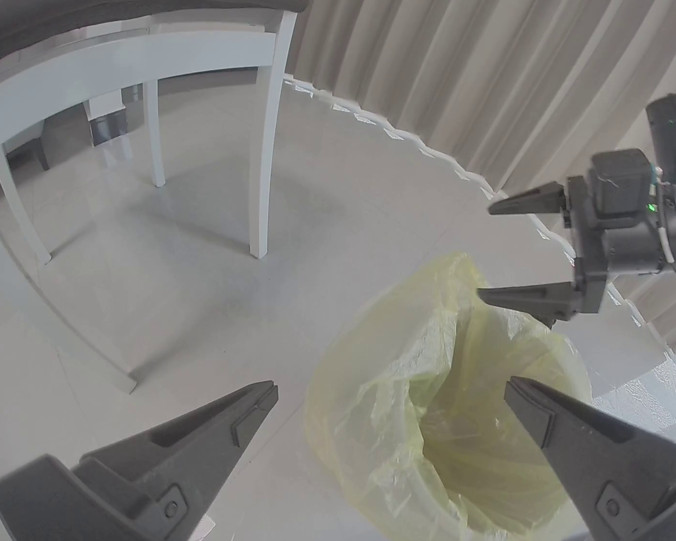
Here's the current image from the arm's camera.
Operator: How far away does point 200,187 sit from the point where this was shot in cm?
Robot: Around 61.1 centimeters.
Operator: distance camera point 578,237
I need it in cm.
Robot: Around 13.9 centimeters.
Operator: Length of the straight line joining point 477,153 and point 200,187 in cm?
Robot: Around 117.0 centimeters.
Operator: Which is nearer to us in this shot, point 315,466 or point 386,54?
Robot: Point 315,466.
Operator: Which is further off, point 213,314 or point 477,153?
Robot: Point 477,153.
